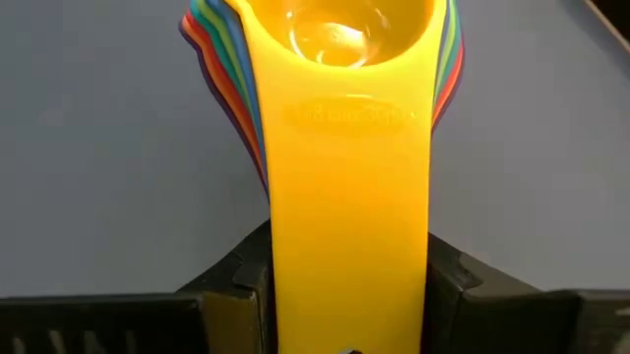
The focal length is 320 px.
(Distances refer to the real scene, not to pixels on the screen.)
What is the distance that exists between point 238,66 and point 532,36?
20.9 cm

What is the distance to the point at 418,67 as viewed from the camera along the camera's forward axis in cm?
6.6

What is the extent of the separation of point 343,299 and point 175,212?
0.14 m

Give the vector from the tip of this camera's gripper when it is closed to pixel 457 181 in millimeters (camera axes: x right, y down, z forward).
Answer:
(78, -16, 86)

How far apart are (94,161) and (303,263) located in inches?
6.69

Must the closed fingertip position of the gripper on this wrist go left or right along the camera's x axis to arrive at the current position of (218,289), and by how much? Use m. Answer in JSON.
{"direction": "left", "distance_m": 0.028}

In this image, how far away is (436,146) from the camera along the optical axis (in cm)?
19.5

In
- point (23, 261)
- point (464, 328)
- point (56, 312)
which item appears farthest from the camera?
point (23, 261)

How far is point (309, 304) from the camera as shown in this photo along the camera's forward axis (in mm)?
68

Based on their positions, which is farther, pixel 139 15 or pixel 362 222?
pixel 139 15

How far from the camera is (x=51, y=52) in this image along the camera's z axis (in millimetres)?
183

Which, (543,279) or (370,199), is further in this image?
(543,279)

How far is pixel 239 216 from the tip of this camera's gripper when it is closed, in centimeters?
9.3

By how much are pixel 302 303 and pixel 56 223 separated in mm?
181

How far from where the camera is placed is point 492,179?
19.6cm

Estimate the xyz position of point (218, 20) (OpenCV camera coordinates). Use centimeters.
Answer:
(-2.2, -3.8, 7.7)

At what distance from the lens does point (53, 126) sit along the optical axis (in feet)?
0.60

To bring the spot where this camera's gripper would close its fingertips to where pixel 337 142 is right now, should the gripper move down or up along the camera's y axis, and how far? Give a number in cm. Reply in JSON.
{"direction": "up", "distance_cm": 2.6}

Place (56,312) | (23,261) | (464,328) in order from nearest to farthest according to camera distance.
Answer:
(56,312), (464,328), (23,261)

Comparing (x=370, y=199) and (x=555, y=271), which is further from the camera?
(x=555, y=271)

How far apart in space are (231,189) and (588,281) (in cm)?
22.5

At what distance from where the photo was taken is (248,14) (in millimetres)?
69

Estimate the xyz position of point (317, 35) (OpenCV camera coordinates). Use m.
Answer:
(0.001, -0.034, 0.078)

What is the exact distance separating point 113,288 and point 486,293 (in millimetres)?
193

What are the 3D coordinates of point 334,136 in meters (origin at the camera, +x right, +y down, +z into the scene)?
(0.005, -0.008, 0.066)

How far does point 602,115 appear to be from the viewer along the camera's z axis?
0.662ft

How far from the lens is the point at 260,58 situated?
0.07 metres
